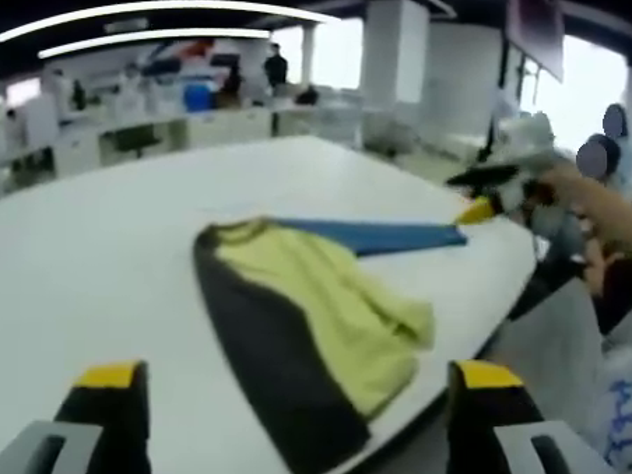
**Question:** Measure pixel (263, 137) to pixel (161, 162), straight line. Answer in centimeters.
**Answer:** 181 cm

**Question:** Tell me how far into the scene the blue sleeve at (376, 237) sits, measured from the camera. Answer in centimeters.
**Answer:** 61 cm

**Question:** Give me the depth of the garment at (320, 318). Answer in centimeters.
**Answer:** 39 cm

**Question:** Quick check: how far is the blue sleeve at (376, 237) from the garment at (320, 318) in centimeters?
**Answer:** 27 cm

